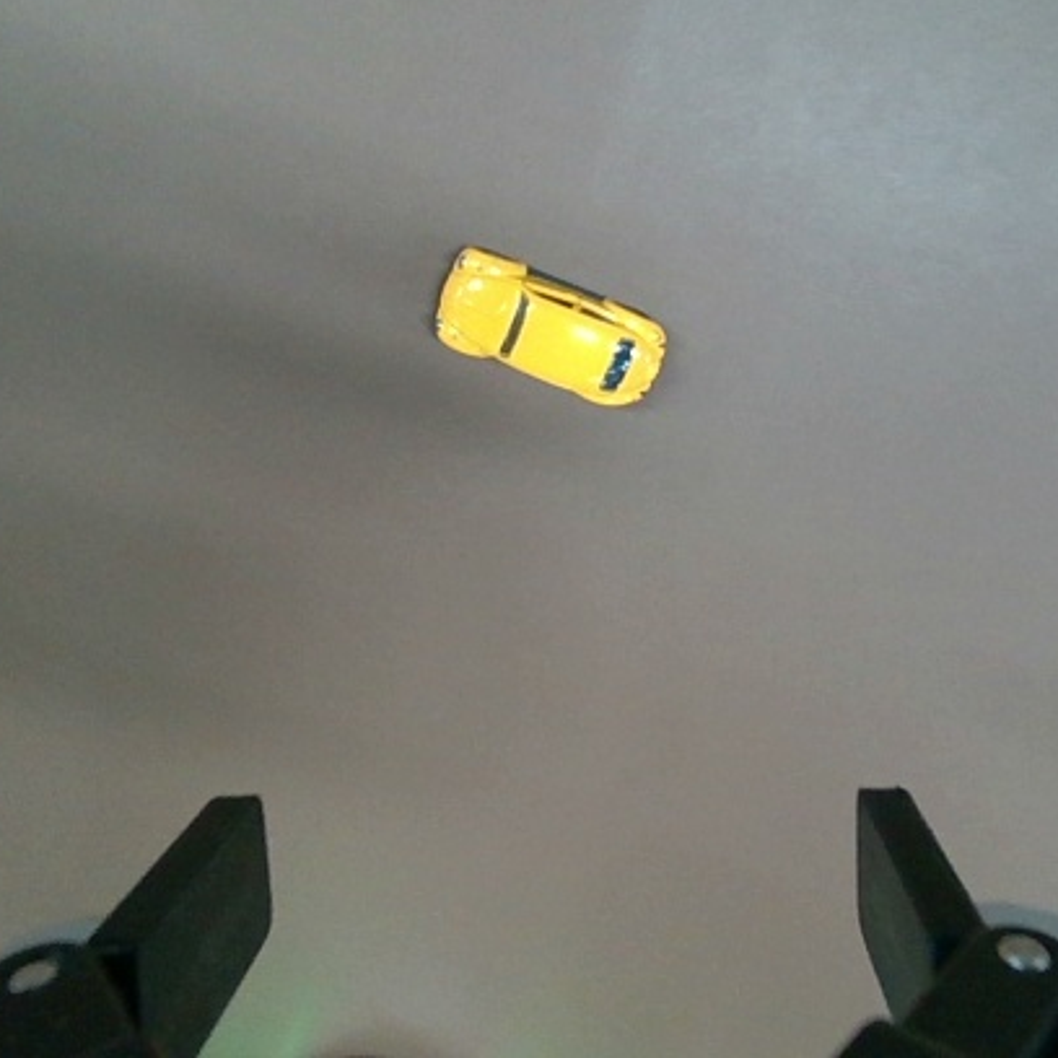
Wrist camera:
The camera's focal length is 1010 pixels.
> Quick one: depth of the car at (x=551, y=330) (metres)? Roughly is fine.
Approx. 0.43 metres
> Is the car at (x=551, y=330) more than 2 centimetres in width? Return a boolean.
True
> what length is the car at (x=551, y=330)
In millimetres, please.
Approx. 101 millimetres
